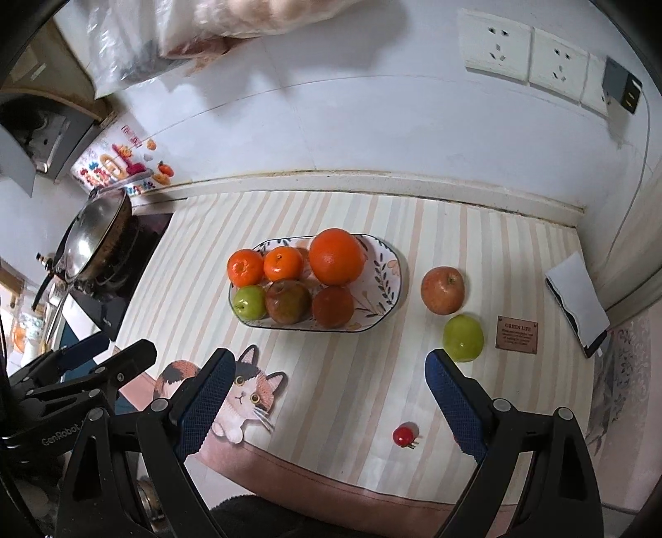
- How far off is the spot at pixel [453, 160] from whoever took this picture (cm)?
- 35.1 centimeters.
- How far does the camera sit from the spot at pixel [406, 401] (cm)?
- 29.9 centimeters.
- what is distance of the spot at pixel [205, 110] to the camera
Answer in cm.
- 36.6 centimeters.
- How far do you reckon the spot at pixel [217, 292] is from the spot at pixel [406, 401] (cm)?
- 37.6 centimeters.
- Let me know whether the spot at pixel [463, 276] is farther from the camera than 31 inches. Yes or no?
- No.
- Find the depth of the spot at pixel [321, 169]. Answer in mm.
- 468 millimeters.
